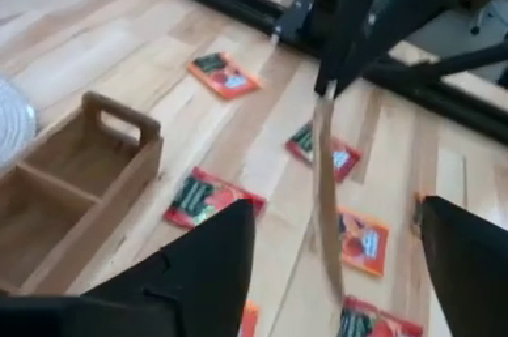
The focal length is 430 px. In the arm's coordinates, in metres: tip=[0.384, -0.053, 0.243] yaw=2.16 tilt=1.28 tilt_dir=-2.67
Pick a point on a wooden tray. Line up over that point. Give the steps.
Wooden tray: pixel (25, 231)
Where the gripper would land: below the image
Offset right in the image ≈ -0.142 m
Offset up in the image ≈ 0.130 m
Image right, in the arm's axes = (cos(yaw), sin(yaw)) = (cos(2.16), sin(2.16)) = (-0.556, 0.831)
Image up, in the arm's axes = (-sin(yaw), cos(yaw)) = (-0.831, -0.556)
Move = offset right * image right + offset up * image up = -0.142 * (-0.556, 0.831) + 0.130 * (-0.831, -0.556) = (-0.029, -0.190) m
New position = tip + move = (0.384, -0.053) + (-0.029, -0.190) = (0.355, -0.243) m
Length of the move = sqrt((-0.029)^2 + (-0.190)^2) = 0.192 m
Lined up to begin with (within 0.02 m)? 0.192 >= 0.02, so no
